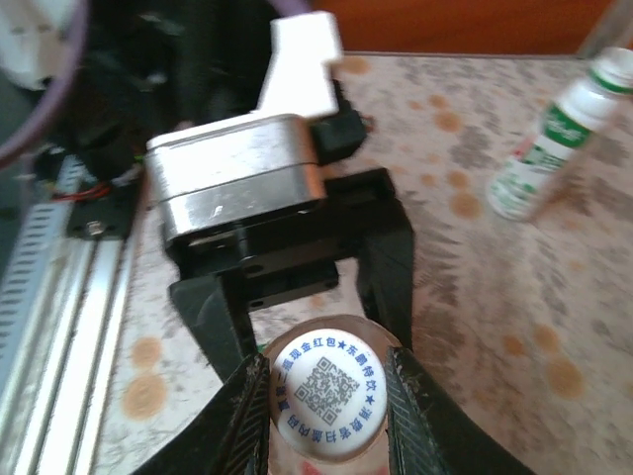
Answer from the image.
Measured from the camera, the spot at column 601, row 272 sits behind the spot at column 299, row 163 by 0.348 metres.
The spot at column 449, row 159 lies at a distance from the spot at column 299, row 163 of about 0.468 metres.
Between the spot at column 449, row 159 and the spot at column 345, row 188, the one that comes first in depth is the spot at column 345, row 188.
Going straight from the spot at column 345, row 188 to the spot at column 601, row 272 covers 0.428 metres.
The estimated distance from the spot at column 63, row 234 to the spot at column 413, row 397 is 0.454 metres.
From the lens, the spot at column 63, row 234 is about 0.414 metres away.
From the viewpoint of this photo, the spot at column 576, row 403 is 0.368 metres away.
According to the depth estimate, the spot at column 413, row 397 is 0.070 metres from the camera.
